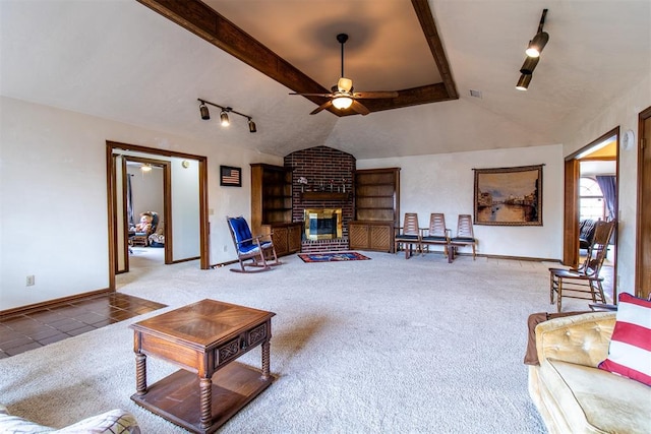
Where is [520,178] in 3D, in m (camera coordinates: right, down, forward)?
(3.92, -0.78, 6.57)

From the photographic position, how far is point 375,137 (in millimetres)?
7125

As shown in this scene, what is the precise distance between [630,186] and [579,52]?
145 centimetres

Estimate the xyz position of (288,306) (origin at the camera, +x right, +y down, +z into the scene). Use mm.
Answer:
(-414, 998, 3643)

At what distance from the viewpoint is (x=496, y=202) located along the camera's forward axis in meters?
6.79

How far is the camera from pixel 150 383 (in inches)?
83.9

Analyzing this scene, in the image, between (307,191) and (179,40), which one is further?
(307,191)

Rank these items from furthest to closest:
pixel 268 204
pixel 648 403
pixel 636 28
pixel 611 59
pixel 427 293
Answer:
pixel 268 204 → pixel 427 293 → pixel 611 59 → pixel 636 28 → pixel 648 403

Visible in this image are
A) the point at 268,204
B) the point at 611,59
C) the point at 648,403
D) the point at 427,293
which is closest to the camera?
the point at 648,403

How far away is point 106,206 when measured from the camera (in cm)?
425

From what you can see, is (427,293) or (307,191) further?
(307,191)

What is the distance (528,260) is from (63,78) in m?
7.79

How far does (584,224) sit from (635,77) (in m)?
6.25

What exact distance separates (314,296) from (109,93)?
3.42m

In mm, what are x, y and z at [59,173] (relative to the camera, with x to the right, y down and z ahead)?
(-3082, -507, 3787)

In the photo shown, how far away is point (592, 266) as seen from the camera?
3727 millimetres

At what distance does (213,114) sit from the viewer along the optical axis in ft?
16.5

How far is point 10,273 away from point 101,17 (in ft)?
9.08

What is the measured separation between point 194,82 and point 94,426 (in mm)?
4227

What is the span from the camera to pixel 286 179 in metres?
7.61

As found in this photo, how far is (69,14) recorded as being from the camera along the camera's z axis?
278 cm

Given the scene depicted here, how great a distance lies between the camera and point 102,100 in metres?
3.89

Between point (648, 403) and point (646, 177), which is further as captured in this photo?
point (646, 177)
